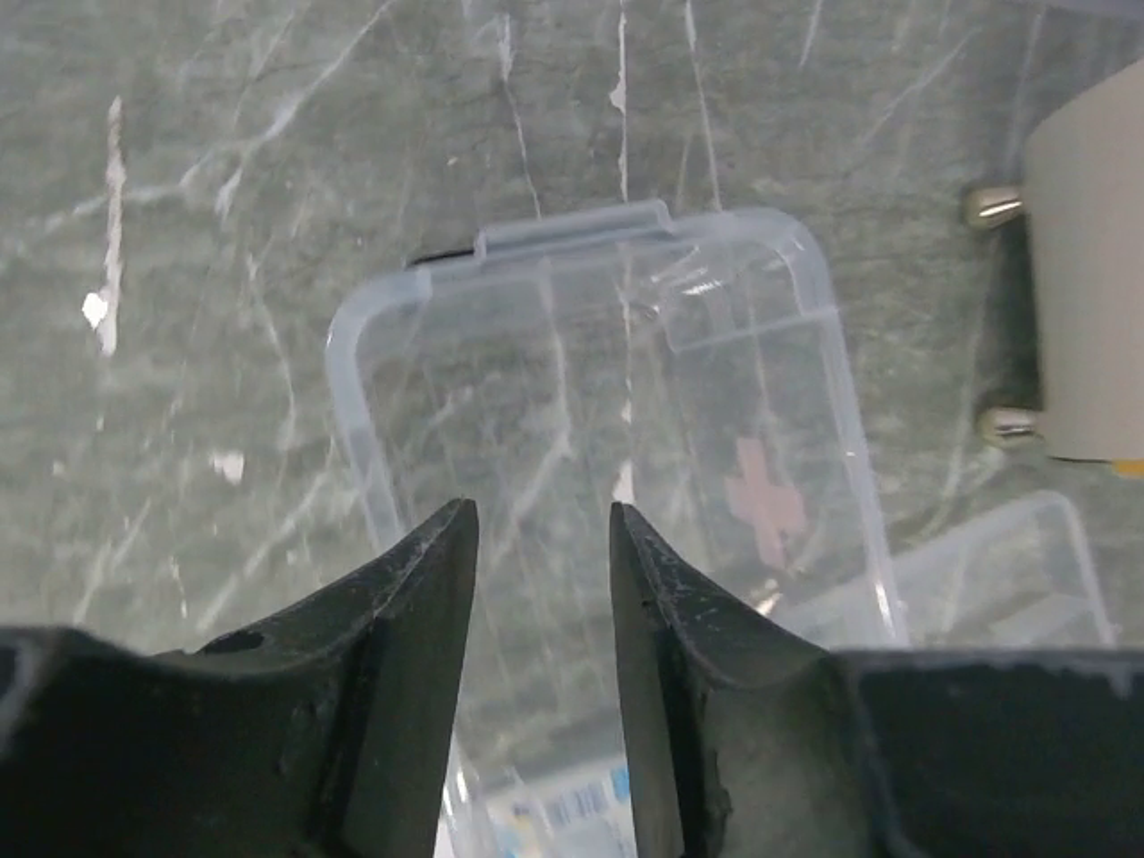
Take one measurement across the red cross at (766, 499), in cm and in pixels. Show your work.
Physical size ~ 3.3 cm
Opposite edges: (737, 517), (788, 486)
Size in pixels = sqrt((788 - 737)**2 + (517 - 486)**2) = 60 px
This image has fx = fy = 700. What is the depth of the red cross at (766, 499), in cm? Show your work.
Depth = focal length * physical size / size in pixels = 700 * 3.3 / 60 = 38.5 cm
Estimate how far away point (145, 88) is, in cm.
28.8
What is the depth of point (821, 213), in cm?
37.7
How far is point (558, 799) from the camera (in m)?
0.314
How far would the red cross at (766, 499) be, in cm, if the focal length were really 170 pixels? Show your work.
Depth = focal length * physical size / size in pixels = 170 * 3.3 / 60 = 9.3 cm
